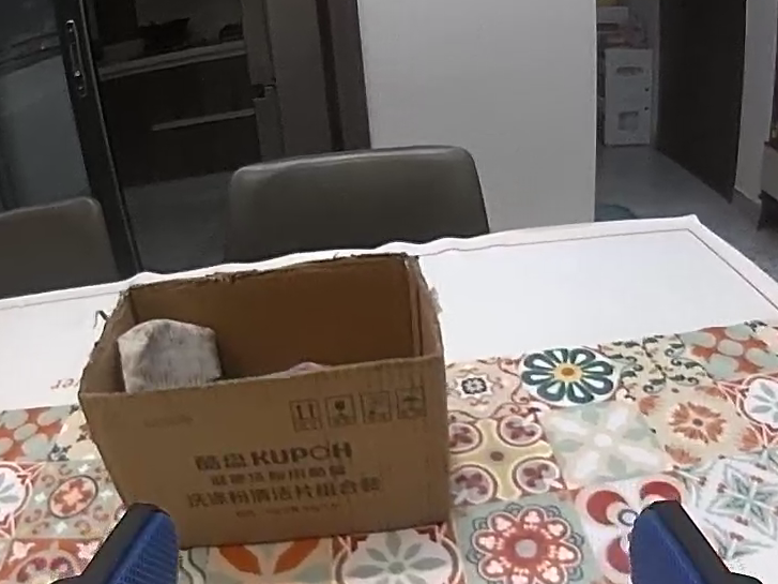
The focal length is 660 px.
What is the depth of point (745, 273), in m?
0.769
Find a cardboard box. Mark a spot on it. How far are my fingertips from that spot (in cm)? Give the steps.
Where the fingertips would meet: pixel (408, 509), depth ≈ 12.9 cm
Cardboard box: pixel (336, 448), depth ≈ 41.6 cm
Forward = object depth - fingertip depth = 41.6 - 12.9 = 28.7 cm
Right of the fingertips ≈ -4.4 cm
Down from the fingertips ≈ 4.1 cm
Straight-line distance = sqrt(forward^2 + right^2 + down^2) = sqrt(28.7^2 + (-4.4)^2 + 4.1^2) = 29.3 cm
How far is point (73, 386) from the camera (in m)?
0.669
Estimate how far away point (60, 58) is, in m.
1.549
